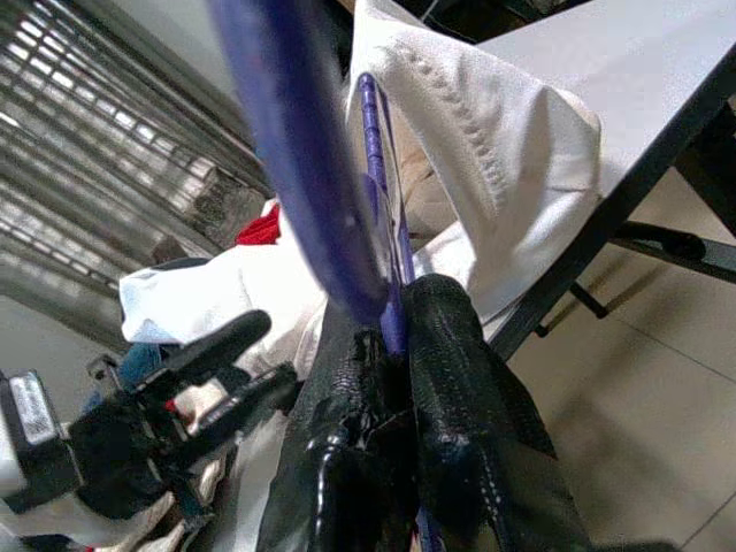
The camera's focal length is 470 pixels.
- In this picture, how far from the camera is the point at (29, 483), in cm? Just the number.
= 16.2
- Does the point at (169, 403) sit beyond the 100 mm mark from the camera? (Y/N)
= Y.
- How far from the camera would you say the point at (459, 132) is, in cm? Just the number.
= 16.6
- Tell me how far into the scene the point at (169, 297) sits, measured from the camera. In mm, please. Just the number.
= 342
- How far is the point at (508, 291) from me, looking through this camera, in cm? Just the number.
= 21.2
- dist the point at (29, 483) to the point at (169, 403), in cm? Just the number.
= 9.9
